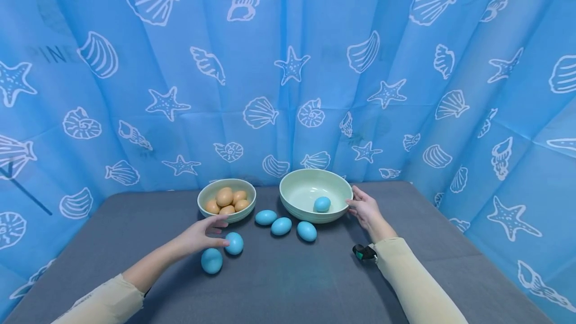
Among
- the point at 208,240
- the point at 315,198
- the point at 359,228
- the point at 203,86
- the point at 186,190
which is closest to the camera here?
the point at 208,240

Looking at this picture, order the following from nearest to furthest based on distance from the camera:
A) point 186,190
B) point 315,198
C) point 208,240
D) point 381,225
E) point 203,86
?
point 208,240 → point 381,225 → point 203,86 → point 315,198 → point 186,190

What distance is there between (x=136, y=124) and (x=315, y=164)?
516 millimetres

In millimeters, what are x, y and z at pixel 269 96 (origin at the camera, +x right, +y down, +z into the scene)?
(-38, -191, 566)

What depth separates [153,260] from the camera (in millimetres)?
340

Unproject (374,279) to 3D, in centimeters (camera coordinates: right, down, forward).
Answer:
(19.6, 28.6, 46.5)

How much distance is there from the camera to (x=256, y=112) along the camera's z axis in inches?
22.84

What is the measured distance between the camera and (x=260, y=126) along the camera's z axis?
2.001 feet

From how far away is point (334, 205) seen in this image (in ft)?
2.08

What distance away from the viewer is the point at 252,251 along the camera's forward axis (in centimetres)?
51.3

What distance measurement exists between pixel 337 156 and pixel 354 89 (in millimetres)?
248

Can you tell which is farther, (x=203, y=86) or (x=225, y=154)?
(x=225, y=154)

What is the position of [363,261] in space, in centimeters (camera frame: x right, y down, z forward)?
(18.6, 26.2, 50.0)

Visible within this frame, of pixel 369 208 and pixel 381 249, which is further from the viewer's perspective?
pixel 369 208

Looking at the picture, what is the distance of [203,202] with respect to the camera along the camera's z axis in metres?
0.58

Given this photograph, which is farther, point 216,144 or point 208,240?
point 216,144

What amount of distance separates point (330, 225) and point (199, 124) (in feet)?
1.54

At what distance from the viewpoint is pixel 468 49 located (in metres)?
0.53

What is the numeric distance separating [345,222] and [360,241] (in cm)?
6.7

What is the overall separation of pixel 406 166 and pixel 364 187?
20.0 cm

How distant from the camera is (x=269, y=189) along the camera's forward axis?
0.71 meters

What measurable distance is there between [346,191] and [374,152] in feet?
0.61

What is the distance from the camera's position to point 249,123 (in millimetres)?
596
